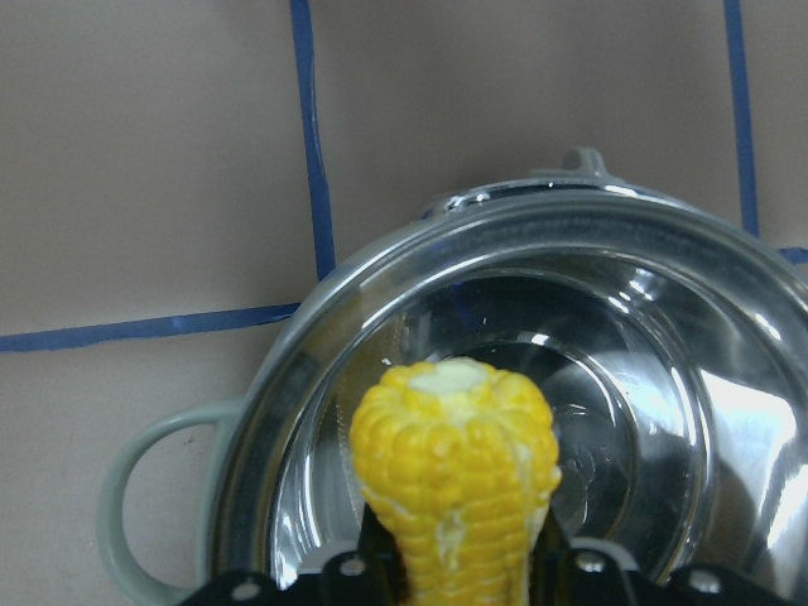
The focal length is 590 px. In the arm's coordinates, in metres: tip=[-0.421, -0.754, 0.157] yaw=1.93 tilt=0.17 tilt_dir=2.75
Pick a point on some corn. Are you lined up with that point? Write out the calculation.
Corn: pixel (455, 469)
Spot straight below the gripper: (452, 515)
Error right in the picture ≈ -0.005 m
Error up in the picture ≈ 0.022 m
Picture right, in the arm's axes = (cos(yaw), sin(yaw)) = (cos(1.93), sin(1.93)) = (-0.352, 0.936)
Picture up, in the arm's axes = (-sin(yaw), cos(yaw)) = (-0.936, -0.352)
Move = error right * picture right + error up * picture up = -0.005 * (-0.352, 0.936) + 0.022 * (-0.936, -0.352) = (-0.019, -0.012) m
Goal = tip + move = (-0.421, -0.754) + (-0.019, -0.012) = (-0.440, -0.766) m
Distance to move = sqrt((-0.019)^2 + (-0.012)^2) = 0.022 m
Lined up (within 0.02 m)? 0.022 >= 0.02, so no
